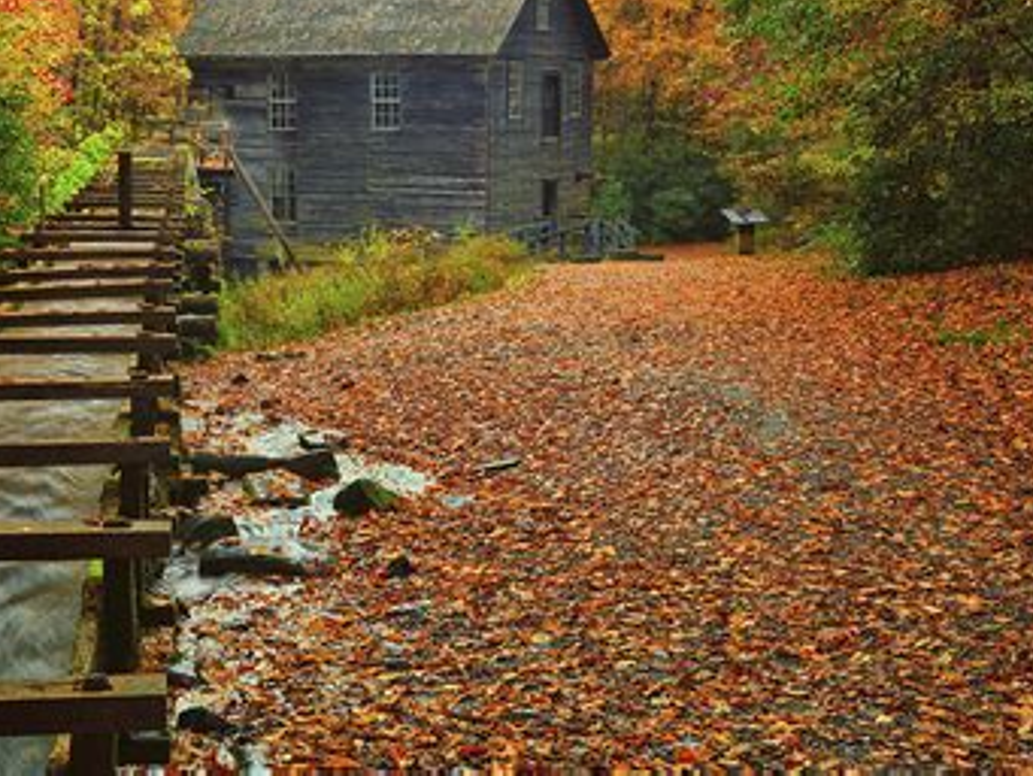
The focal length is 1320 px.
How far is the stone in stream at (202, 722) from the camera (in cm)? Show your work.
Edges: (176, 719), (235, 726)
Actual size ≈ 35.6 cm
Apparent size = √((235 − 176)² + (726 − 719)²) = 59 px
Distance = focal length × actual size / apparent size = 1320 × 35.6 / 59 = 796.5 cm
